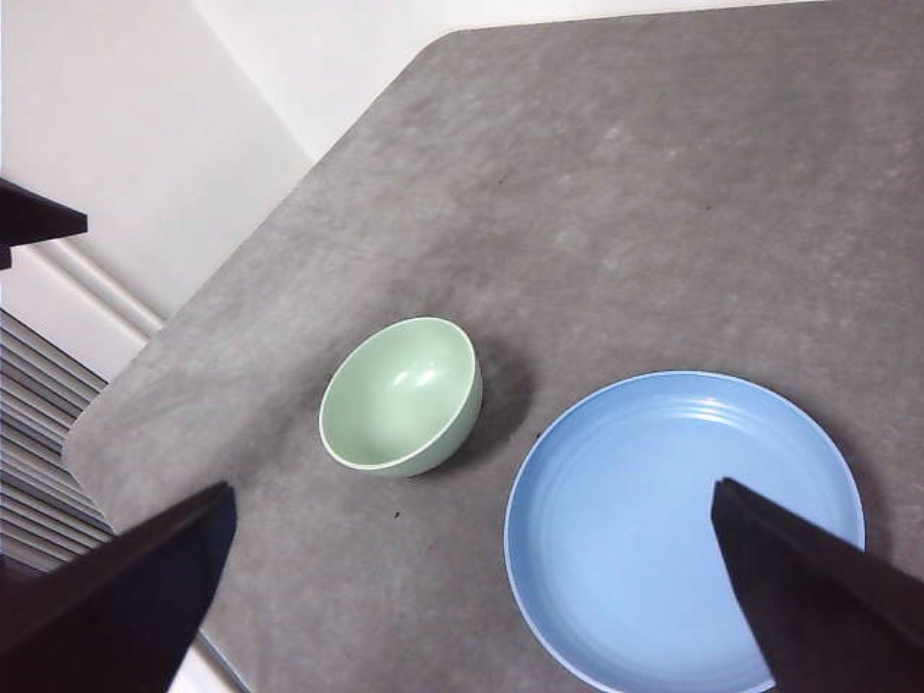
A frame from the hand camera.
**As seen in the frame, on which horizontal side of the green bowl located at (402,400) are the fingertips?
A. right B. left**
A. right

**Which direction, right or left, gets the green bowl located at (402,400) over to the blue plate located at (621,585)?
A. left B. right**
B. right

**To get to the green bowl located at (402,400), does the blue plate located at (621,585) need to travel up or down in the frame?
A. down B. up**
B. up

